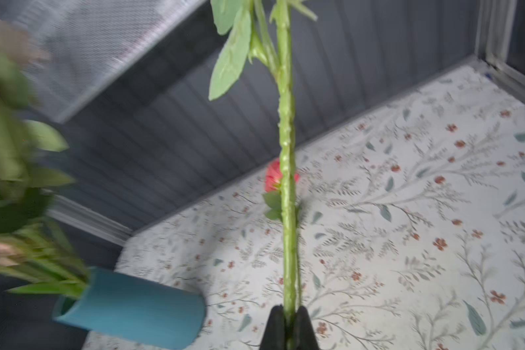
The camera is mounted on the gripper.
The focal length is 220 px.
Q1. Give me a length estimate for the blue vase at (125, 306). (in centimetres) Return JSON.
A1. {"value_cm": 20.5}

